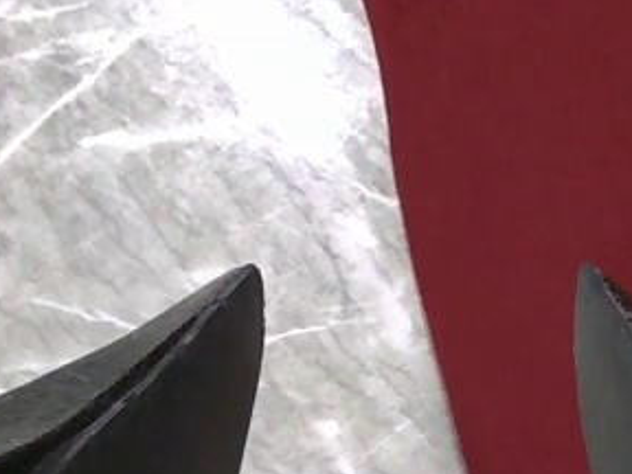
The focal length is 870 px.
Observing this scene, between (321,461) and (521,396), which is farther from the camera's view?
(321,461)

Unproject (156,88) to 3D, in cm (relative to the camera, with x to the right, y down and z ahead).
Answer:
(-5.5, -5.2, 31.2)

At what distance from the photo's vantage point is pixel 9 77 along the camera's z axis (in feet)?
1.087

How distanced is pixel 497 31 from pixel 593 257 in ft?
0.253

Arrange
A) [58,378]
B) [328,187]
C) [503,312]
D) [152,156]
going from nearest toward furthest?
[58,378], [503,312], [328,187], [152,156]

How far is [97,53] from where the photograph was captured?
31.8 cm

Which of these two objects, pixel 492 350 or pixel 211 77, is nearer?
pixel 492 350

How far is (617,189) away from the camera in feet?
0.835

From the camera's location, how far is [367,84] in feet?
0.939

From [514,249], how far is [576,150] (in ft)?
0.120

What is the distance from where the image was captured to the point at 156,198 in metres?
0.316

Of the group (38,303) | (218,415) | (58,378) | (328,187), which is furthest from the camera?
(38,303)

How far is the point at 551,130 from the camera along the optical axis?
260 millimetres

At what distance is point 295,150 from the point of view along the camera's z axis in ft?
0.974

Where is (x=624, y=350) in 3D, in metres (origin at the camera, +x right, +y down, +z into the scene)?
(0.038, 0.014, 0.104)

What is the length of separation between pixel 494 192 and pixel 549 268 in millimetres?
30

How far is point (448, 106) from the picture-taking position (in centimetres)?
27.2

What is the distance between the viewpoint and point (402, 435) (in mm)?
295

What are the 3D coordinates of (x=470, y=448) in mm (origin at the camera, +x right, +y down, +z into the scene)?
(51, 69, 283)

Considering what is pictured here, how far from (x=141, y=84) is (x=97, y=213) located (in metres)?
0.049

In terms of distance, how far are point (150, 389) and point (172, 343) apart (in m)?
0.013

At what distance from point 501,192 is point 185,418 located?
17.8 cm

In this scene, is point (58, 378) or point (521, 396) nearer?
point (58, 378)
